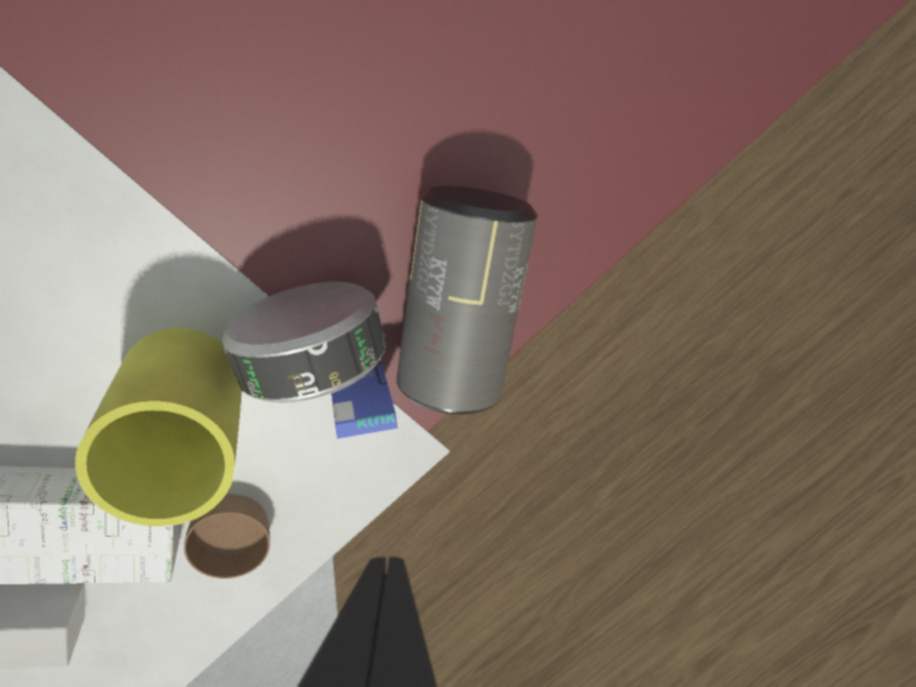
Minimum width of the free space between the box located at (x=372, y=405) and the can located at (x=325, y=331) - 3 centimetres
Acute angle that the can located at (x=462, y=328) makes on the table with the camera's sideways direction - 81°
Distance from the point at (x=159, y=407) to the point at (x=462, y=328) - 16 centimetres
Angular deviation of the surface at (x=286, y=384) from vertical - 73°
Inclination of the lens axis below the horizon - 63°
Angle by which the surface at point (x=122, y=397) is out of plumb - 0°
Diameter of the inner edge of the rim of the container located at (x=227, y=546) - 5 centimetres
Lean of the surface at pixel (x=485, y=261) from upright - 88°
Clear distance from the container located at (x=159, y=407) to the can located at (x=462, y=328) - 9 centimetres
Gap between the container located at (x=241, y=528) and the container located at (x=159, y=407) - 5 centimetres
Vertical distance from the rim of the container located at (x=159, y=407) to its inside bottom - 9 centimetres
